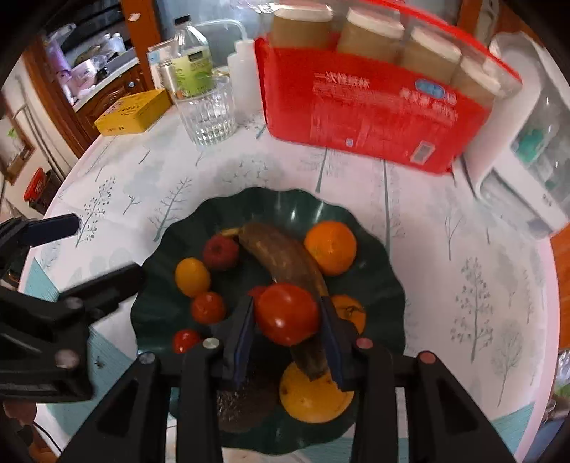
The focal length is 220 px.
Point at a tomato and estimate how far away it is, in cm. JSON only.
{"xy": [288, 315], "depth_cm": 9.9}
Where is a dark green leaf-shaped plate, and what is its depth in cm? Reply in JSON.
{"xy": [161, 309], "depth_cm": 17.2}
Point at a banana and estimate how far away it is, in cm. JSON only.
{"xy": [281, 254], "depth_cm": 16.4}
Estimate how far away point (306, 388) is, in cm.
11.7
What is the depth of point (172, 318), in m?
0.173
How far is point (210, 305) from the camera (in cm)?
16.1
